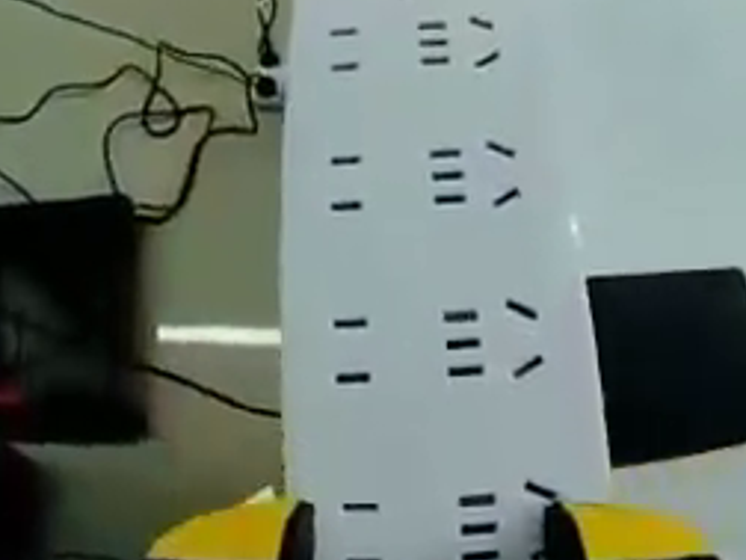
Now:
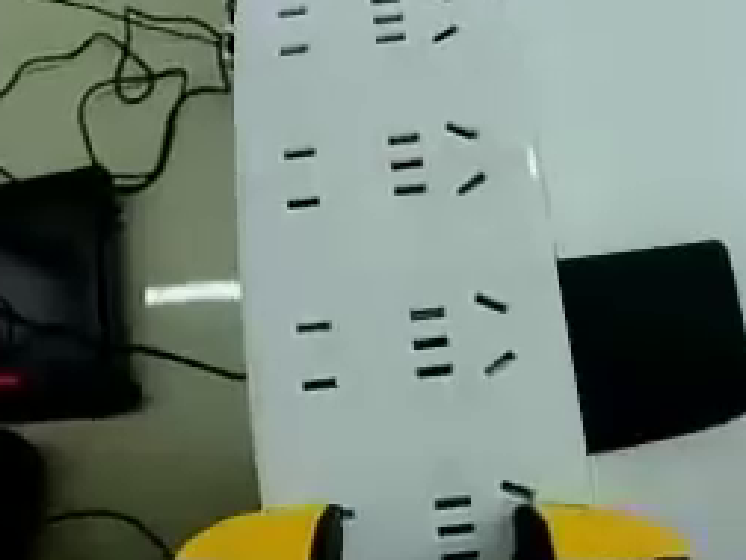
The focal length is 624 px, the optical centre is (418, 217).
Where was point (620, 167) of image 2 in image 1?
[646, 196]
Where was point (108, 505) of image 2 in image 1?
[102, 533]
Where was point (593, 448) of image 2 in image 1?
[615, 460]
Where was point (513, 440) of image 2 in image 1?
[538, 443]
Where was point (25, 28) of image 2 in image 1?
[57, 52]
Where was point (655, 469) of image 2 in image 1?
[674, 485]
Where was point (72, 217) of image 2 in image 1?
[88, 246]
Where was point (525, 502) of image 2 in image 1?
[552, 502]
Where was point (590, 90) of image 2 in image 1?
[620, 123]
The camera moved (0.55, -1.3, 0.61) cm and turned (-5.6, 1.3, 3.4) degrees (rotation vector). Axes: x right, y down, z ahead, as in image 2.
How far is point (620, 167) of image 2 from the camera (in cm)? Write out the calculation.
Match in image 1: (646, 196)
Lens distortion: too large to triangulate
Depth by eye ≈ 16.8 cm
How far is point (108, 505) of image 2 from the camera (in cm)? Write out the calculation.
Match in image 1: (102, 533)
Lens distortion: too large to triangulate
Depth by eye ≈ 76.6 cm
